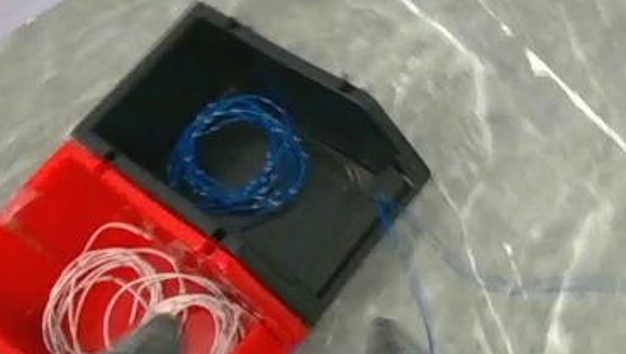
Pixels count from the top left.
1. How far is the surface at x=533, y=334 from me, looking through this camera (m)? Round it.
around 0.42 m
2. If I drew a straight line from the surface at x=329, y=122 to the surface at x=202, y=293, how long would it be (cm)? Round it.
around 14 cm
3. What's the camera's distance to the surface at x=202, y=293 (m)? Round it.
around 0.46 m
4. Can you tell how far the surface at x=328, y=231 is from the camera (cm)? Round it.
around 47 cm
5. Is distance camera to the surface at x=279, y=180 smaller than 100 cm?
yes
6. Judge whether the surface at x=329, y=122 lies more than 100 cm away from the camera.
no
